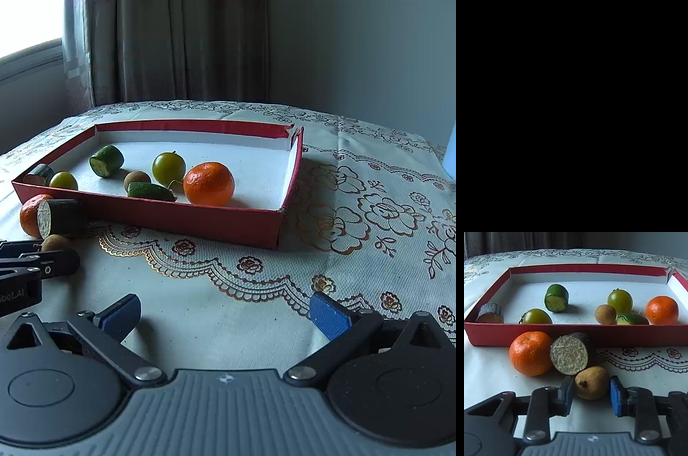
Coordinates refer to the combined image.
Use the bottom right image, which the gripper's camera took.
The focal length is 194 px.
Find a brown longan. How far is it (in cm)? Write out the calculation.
Position in the image: (592, 382)
Edges: (591, 366), (593, 400)
Size in pixels = sqrt((593 - 591)^2 + (400 - 366)^2) = 34 px
True size ≈ 2.7 cm
Depth = focal length * true size / size in pixels = 194 * 2.7 / 34 = 15.4 cm
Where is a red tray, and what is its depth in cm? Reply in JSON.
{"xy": [593, 334], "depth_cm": 19.7}
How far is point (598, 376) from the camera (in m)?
0.150
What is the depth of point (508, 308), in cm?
27.3
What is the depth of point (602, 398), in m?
0.160
